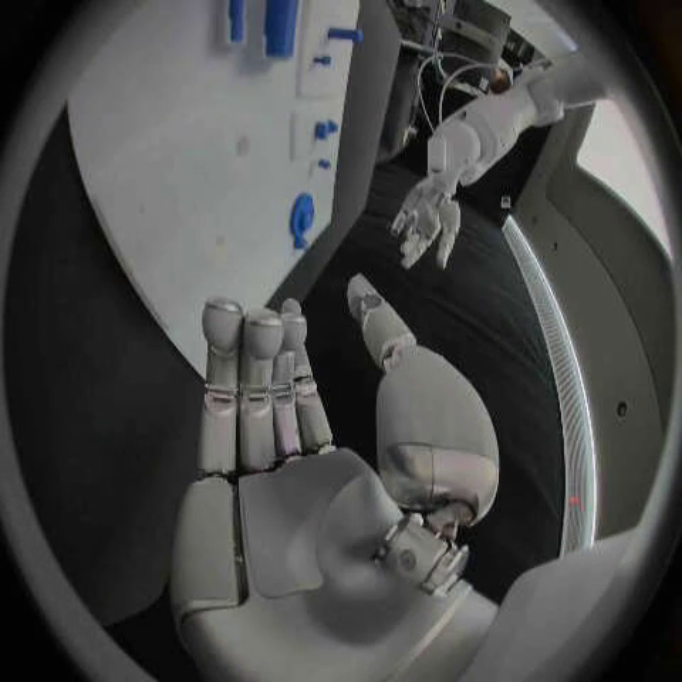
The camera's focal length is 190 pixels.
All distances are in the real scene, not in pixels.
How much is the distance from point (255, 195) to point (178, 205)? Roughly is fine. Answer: 9cm
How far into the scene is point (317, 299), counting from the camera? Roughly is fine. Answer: 58cm
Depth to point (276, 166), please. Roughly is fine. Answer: 17cm
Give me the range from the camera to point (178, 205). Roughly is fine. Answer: 9cm
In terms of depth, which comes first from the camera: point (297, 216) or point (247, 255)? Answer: point (247, 255)
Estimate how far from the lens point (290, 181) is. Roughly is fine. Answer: 21cm
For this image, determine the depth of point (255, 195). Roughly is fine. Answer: 17cm
